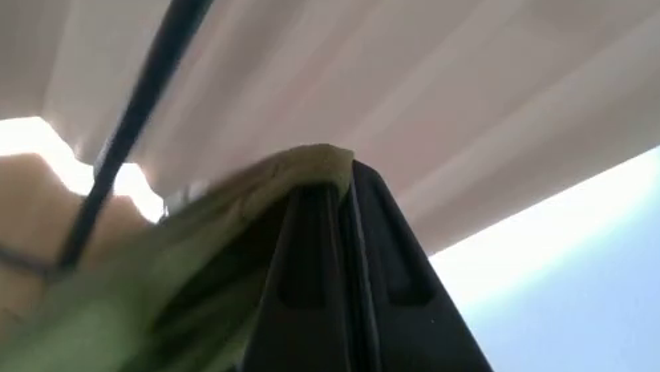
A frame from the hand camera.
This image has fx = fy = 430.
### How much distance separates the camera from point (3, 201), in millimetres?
701 millimetres

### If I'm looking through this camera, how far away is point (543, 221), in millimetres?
833 millimetres

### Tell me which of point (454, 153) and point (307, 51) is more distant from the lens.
point (454, 153)

